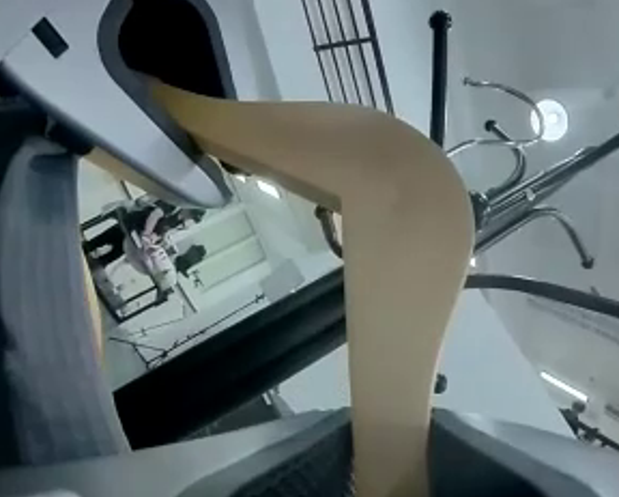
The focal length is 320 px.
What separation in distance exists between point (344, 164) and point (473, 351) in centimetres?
302.5

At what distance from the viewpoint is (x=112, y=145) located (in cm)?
10.6

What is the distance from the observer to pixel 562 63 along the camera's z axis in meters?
2.796

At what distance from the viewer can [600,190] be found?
2929 mm

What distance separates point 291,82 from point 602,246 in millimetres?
4545

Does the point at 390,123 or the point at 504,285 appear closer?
the point at 390,123

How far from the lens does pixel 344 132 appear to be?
11.2 cm

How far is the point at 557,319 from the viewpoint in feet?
13.911

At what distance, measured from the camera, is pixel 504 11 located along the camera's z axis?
3.096m

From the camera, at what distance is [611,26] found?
6.903ft

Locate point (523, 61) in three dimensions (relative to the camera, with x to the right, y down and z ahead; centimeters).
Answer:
(260.4, -249.9, 320.2)

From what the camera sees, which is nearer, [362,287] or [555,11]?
[362,287]

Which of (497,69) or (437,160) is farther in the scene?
(497,69)

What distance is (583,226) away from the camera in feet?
10.910

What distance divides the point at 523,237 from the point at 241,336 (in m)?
5.257

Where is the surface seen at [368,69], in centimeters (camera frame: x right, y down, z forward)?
(59.2, -207.1, 343.9)

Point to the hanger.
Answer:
[398, 351]

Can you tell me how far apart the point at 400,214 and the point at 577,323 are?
5812mm
